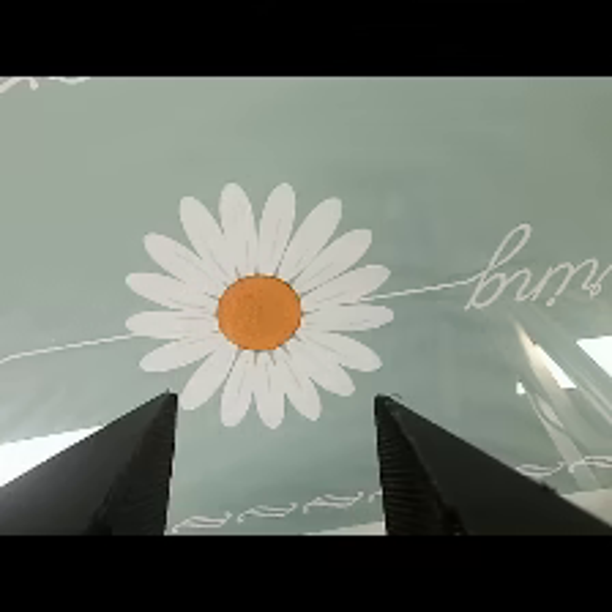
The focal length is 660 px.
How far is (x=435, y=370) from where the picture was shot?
1.039 ft

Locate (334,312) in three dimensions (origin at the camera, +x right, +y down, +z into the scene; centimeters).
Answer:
(2.3, -0.2, 30.1)

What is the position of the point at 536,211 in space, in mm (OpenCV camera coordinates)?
(110, -46, 287)

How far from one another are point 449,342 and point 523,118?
0.343 ft

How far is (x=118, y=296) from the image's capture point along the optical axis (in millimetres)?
293

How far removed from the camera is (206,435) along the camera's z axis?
12.77 inches

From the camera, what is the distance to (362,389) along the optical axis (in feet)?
1.045

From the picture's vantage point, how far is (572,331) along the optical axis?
312 millimetres

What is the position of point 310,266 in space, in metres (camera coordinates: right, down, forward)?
(0.011, -0.022, 0.292)

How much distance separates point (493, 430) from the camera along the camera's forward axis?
333 millimetres

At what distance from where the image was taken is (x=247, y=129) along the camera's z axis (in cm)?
26.7

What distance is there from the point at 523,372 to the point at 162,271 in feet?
0.588

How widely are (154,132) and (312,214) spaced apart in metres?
0.074

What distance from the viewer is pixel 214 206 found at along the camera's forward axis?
0.279m

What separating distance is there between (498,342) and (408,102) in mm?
121

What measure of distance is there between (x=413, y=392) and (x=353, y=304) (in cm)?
5.7

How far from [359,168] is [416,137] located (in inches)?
1.04

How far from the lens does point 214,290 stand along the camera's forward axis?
294 millimetres
